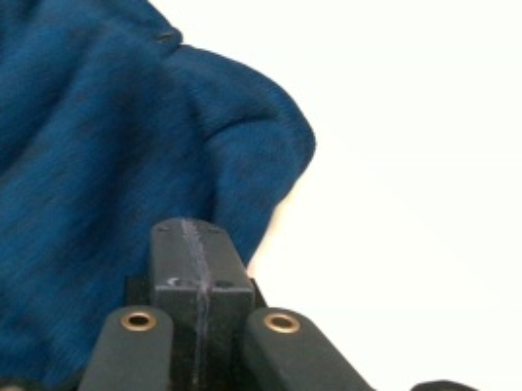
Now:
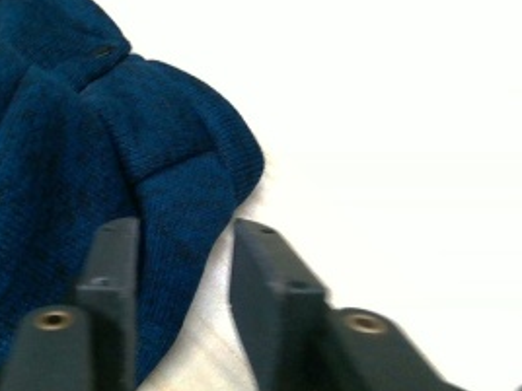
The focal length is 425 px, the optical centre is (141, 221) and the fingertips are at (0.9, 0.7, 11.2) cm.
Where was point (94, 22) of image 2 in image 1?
[146, 15]
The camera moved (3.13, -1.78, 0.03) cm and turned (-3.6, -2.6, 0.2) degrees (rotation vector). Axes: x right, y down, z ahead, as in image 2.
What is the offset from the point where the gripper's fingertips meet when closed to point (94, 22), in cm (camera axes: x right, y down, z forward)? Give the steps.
Match in image 1: (146, 15)
Lens distortion: small
With the camera's turn undone = (146, 15) rotated by (3.6, 2.6, -0.2) degrees = (165, -19)
Shift in x = 165 - 94 = 71 px
Pixels from centre = 165 - 141 = 24 px
Depth = (focal length · move right - pixels from centre · move ahead) / shift = (425 · 3.13 - 24 · 0.03) / 71 = (1330.25 - 0.72) / 71 = 1329.53 / 71 = 18.7 cm
Right of the camera = (x - centre x) · depth / focal length = (94 - 141) · 18.7 / 425 = -2.1 cm
Down from the camera = (y - centre y) · depth / focal length = (22 - 221) · 18.7 / 425 = -8.8 cm
Offset = (right, down, depth) - fingertips = (-2.1, -8.8, 18.7) - (0.9, 0.7, 11.2) = (-3.0, -9.5, 7.5) cm
Would closing now pinch that exact spot? no
